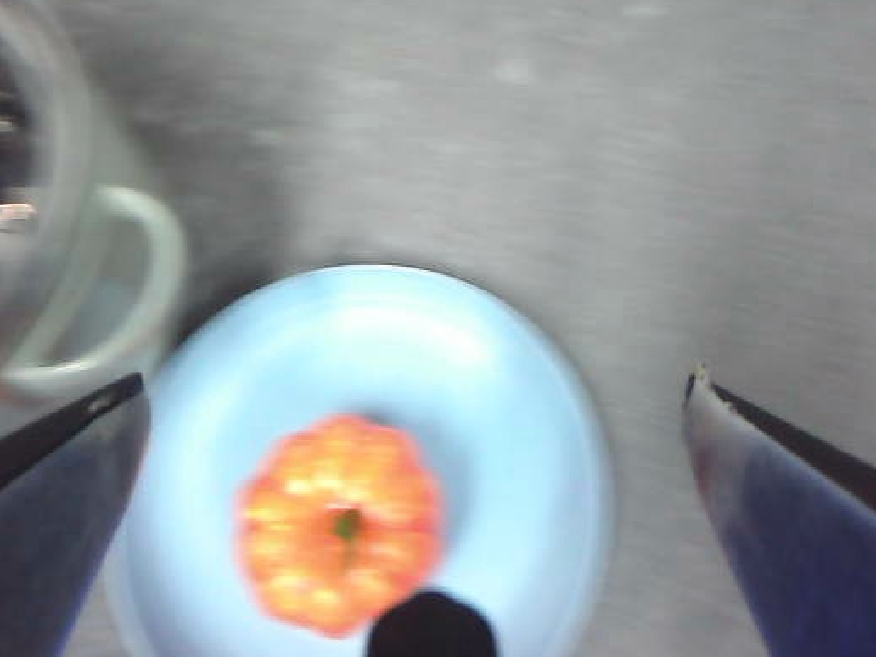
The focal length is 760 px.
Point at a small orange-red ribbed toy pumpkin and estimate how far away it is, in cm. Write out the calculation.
Location: (340, 511)
Edges: (248, 574), (428, 474)
Size in pixels = √((428 − 248)² + (574 − 474)²) = 206 px
Real size ≈ 7.3 cm
Distance = focal length × real size / size in pixels = 760 × 7.3 / 206 = 26.9 cm
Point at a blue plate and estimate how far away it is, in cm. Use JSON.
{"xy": [403, 347], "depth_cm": 36.1}
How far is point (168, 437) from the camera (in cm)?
33.5
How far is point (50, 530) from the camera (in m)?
0.098
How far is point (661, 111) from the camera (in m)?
0.422
